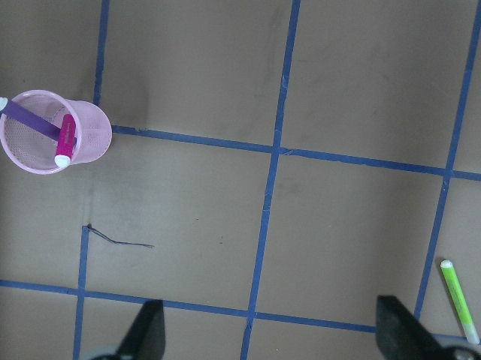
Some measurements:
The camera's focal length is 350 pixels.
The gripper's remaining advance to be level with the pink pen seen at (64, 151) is 20 cm.
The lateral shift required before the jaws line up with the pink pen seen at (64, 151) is 20 cm left.
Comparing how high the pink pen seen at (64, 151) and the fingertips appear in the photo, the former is higher.
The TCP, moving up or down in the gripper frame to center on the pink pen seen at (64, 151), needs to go 7 cm up.
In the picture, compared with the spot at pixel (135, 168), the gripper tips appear lower.
